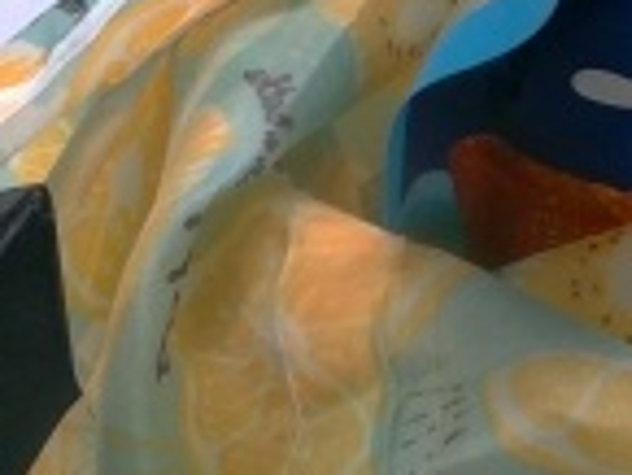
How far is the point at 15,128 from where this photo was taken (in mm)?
117

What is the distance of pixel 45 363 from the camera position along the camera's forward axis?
0.090m

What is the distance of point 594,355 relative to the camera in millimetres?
98

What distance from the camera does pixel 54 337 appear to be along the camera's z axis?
0.092 meters

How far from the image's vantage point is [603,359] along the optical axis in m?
0.098

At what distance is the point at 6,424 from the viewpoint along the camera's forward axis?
0.083m

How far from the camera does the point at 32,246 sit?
0.087 m

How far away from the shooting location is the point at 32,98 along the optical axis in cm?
11.7
